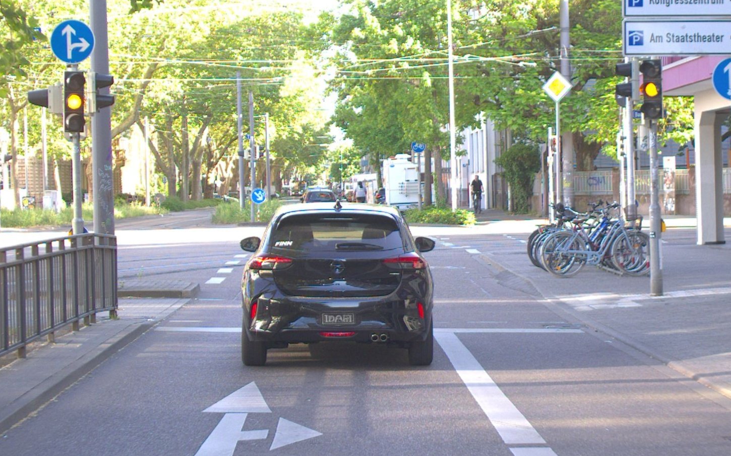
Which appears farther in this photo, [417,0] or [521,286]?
[417,0]

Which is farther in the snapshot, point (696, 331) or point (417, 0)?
point (417, 0)

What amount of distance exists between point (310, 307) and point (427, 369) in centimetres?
124

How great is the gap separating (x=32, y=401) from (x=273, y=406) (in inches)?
69.0

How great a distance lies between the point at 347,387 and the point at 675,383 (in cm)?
273

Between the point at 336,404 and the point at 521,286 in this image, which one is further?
the point at 521,286

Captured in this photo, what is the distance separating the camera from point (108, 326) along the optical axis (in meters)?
18.6

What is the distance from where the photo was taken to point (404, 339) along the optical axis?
1457 cm

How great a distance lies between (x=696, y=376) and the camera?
14759 mm

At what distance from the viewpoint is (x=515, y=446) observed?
1069 cm

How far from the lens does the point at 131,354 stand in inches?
649

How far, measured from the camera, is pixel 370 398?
13.2 meters

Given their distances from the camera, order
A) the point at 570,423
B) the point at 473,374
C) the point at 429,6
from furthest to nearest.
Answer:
the point at 429,6
the point at 473,374
the point at 570,423

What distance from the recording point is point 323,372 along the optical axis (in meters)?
15.2

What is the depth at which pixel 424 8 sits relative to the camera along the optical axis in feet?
218

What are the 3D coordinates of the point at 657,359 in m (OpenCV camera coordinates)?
(2.76, 1.24, 16.32)

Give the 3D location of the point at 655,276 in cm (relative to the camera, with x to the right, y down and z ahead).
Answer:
(453, 75, 2693)

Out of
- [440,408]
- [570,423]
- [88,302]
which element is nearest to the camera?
[570,423]

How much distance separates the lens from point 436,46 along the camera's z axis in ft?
218

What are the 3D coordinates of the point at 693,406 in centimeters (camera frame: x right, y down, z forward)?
(242, 131, 1271)

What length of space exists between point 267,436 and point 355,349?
10.9ft

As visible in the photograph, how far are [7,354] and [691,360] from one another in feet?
20.3

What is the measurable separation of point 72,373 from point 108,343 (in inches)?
110
